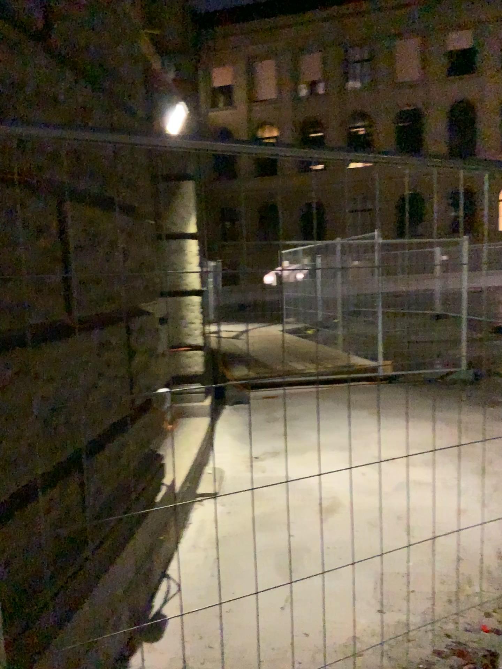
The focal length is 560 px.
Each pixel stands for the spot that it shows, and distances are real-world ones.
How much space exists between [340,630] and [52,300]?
6.22 feet

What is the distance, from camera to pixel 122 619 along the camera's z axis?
2164mm

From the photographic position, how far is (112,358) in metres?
2.46

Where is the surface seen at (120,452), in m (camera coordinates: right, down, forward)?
(-0.56, 0.54, 2.43)

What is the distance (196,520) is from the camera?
11.2 ft

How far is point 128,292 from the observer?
2684 mm

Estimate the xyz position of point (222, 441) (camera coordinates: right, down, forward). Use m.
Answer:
(-0.22, 0.90, 4.37)

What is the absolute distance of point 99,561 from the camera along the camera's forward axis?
6.80ft

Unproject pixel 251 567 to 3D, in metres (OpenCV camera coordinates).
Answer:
(0.01, 1.28, 2.96)

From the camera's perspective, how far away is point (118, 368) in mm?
2521

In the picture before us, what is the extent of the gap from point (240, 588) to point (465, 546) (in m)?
1.24

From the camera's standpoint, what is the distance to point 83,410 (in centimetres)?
212

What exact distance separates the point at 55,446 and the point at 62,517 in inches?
9.5

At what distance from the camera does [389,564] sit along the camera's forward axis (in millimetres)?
2979

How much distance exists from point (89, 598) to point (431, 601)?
163 cm

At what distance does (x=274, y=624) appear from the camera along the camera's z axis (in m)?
2.52
